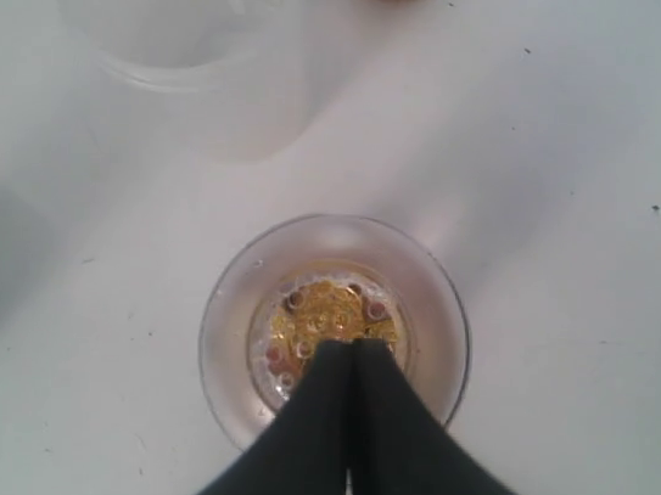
When the surface at (388, 355) and the surface at (9, 237) are compared by distance to the camera, the closer is the surface at (388, 355).
The camera's distance to the surface at (127, 246) comes out to thirty-six centimetres.
Along the camera's viewing axis, the surface at (491, 436) is thirty-three centimetres out.
The distance from the camera to the surface at (452, 99) is thirty-seven centimetres.
